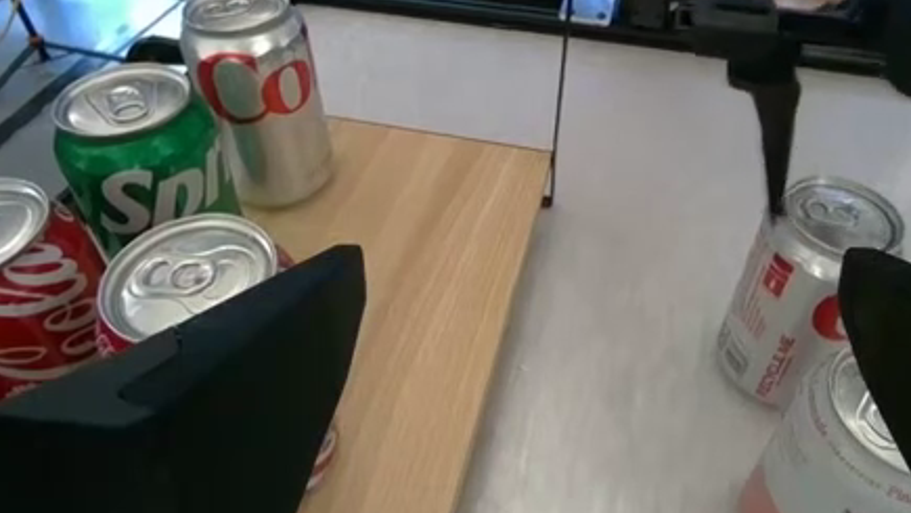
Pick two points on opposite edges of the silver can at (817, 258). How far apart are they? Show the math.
Actual span: about 12.7 cm
Endpoints: (742, 390), (860, 185)
Apparent span = sqrt((860 - 742)^2 + (390 - 185)^2) = 237 px
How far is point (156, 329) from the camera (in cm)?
19.9
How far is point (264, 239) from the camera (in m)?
0.227
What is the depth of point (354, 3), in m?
0.685
